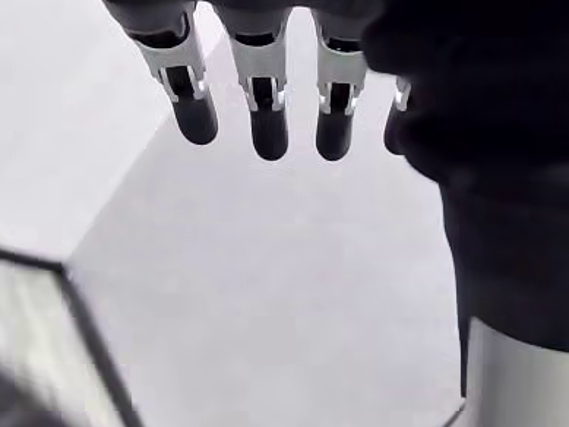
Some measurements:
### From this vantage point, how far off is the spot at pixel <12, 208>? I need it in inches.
Roughly 48.2 in.

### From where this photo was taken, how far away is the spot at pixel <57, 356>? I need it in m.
Roughly 1.079 m.

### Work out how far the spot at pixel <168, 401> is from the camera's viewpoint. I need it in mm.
Roughly 1074 mm.

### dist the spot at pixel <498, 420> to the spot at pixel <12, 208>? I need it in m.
Roughly 1.324 m.

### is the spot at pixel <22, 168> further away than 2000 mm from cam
No.

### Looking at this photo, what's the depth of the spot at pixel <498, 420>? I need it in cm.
Roughly 11.4 cm.

